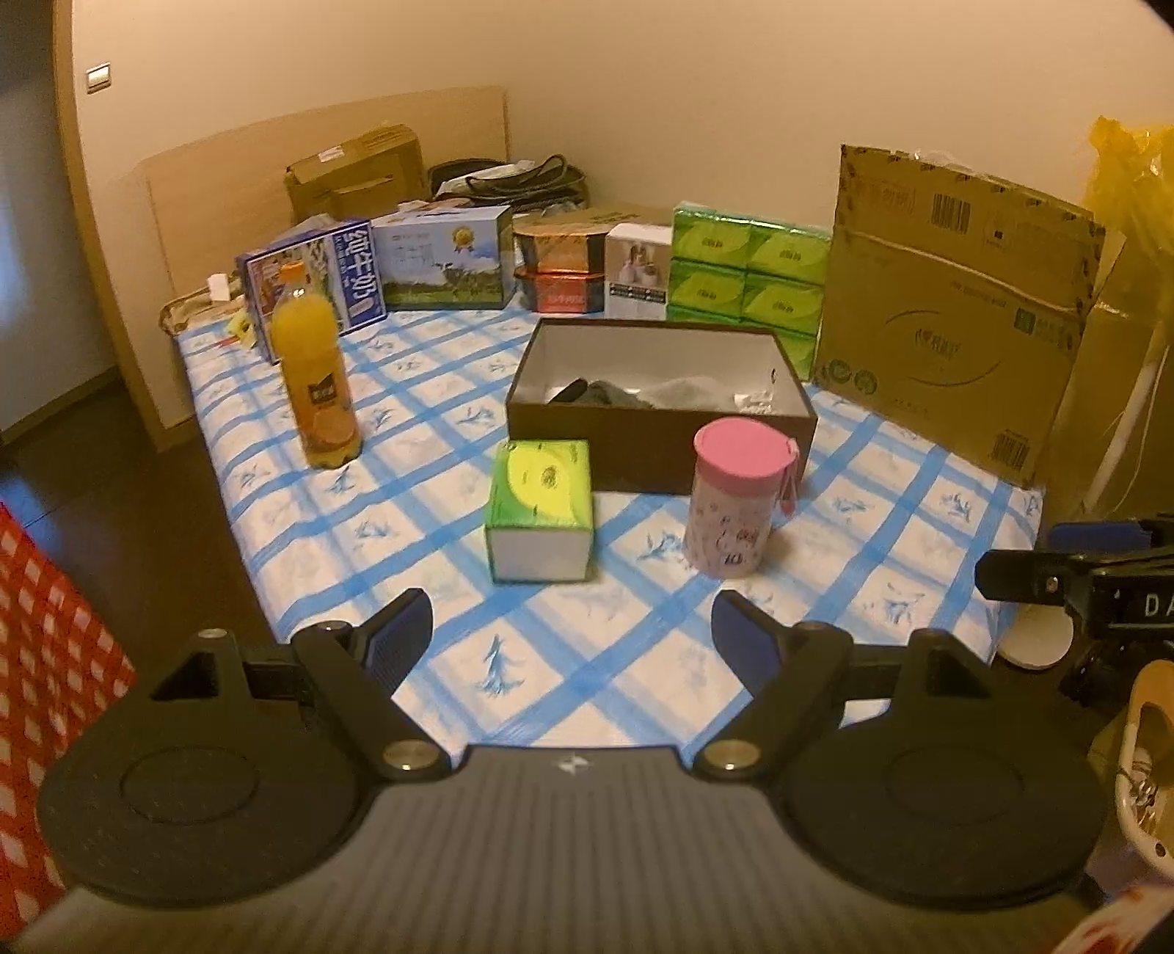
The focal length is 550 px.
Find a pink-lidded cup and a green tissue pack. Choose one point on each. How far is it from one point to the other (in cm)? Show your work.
Pink-lidded cup: at (748, 465), depth ≈ 46.2 cm
Green tissue pack: at (540, 521), depth ≈ 49.0 cm
Difference across the image ≈ 18.9 cm
Depth difference = 49.0 − 46.2 = 2.8 cm
Distance = √(difference across the image² + depth difference²) = √(18.9² + 2.8²) = 19.1 cm
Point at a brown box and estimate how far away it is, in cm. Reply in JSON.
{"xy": [642, 448], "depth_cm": 59.3}
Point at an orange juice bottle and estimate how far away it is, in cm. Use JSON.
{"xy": [303, 332], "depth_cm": 59.4}
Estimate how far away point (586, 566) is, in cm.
51.6
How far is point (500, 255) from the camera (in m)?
1.046
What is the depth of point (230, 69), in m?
1.120
